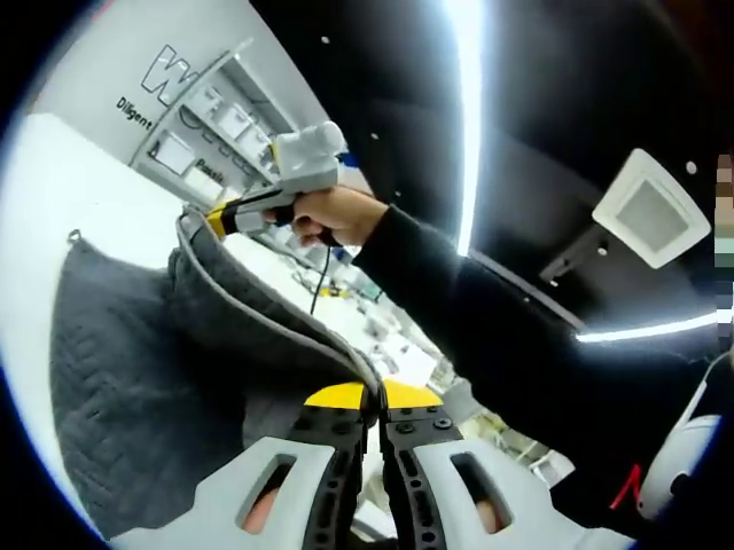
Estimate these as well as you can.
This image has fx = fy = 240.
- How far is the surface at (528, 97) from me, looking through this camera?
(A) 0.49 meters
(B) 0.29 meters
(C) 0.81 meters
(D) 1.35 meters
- (D)
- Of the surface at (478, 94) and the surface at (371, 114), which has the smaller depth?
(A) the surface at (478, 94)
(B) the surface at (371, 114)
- (A)
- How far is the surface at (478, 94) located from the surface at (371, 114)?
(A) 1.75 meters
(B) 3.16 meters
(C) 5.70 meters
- (A)
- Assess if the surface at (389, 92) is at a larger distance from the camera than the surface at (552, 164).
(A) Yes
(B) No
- (A)
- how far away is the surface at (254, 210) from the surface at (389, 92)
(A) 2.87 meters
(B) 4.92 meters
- (A)
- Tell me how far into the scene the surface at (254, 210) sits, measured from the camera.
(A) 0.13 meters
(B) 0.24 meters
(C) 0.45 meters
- (B)
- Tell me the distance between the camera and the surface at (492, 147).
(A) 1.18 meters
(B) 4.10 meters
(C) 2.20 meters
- (C)
